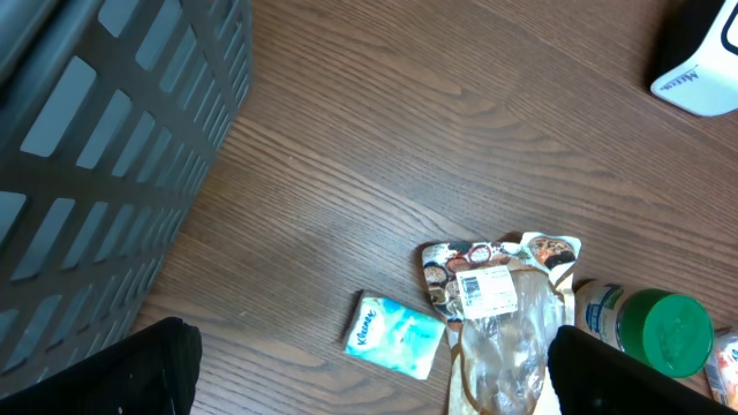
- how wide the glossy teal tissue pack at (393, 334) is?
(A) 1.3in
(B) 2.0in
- B
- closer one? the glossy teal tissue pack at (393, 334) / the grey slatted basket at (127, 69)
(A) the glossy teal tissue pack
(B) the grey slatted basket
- B
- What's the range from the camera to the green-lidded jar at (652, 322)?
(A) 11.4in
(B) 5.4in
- A
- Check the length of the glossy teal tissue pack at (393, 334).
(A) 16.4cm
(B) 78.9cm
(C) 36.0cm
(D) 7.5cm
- D
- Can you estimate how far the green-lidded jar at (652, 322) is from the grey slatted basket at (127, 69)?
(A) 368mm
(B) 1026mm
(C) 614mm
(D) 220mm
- A
